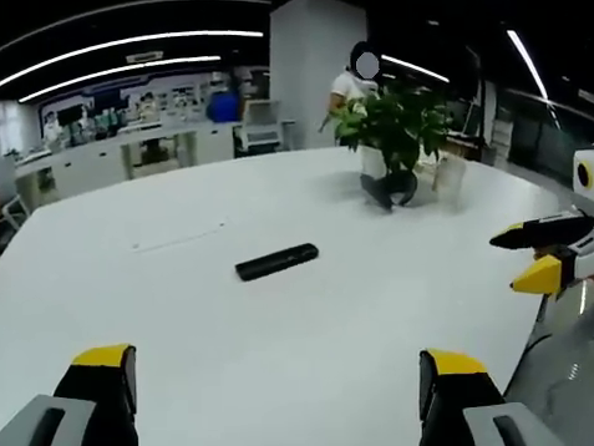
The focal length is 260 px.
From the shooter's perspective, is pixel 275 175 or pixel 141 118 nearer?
pixel 275 175

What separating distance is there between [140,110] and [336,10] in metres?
3.56

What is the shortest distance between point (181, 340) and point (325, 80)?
2772 millimetres

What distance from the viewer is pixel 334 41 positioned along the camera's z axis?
2.32 m

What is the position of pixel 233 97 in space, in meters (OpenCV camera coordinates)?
(-0.680, -1.368, 2.593)

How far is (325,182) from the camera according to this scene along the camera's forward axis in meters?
0.83

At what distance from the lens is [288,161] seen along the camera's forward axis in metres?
1.06

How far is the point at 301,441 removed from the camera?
188 mm

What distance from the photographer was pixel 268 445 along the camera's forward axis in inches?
7.19

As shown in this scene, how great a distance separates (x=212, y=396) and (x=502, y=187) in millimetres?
1220

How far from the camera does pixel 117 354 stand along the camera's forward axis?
78 millimetres

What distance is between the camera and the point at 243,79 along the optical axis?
4.33m

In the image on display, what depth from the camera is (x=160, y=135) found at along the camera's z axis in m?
2.17

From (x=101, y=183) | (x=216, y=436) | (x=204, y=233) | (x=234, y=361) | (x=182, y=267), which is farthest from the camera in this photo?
(x=101, y=183)

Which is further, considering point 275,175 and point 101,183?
point 101,183

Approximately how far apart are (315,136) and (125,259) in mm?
2435

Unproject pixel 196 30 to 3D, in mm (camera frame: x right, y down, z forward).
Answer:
(-1524, -3005, 3078)

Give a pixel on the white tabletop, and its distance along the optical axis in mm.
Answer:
(243,360), 275 mm
